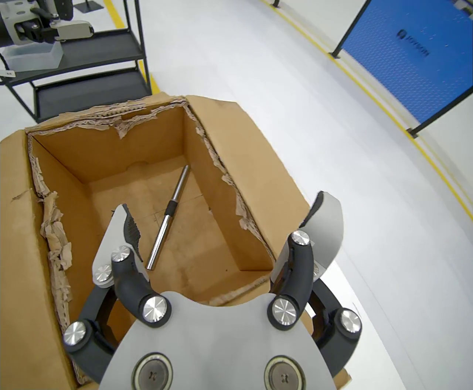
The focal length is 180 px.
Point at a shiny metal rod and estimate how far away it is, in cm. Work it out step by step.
Position in the image: (171, 207)
Opposite edges: (150, 270), (186, 165)
Apparent span = sqrt((186 - 150)^2 + (270 - 165)^2) = 111 px
True span ≈ 21.9 cm
Depth = focal length * true span / apparent span = 180 * 21.9 / 111 = 35.5 cm
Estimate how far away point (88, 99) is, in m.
1.196
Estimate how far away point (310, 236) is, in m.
0.084
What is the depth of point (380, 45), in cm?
184.8
